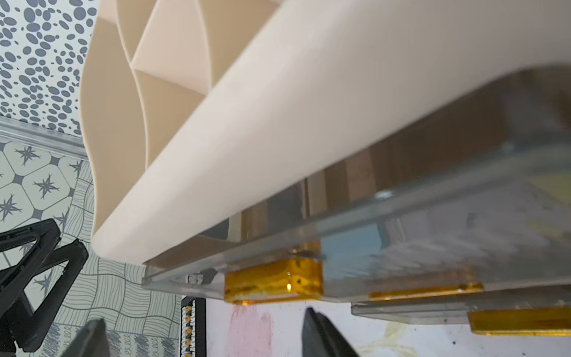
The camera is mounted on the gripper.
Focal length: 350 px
Q1. Camera distance of pixel (109, 274) in cm?
A1. About 66.9 centimetres.

Q2. Check whether the distance from the camera to pixel (54, 124) is below 40 centimetres.
A2. No.

Q3. How distant is pixel (35, 166) from pixel (206, 356) in cm?
A3. Estimated: 48.3 centimetres.

Q4. What is the distance between the camera and pixel (107, 249) in cm?
A4. Estimated at 16.4 centimetres.

Q5. Pixel (35, 166) vs pixel (274, 329): is the first one nearer the camera?
A5. No.

Q6. what depth is pixel (206, 356) at
(in cm)
A6. Roughly 57.7 centimetres.

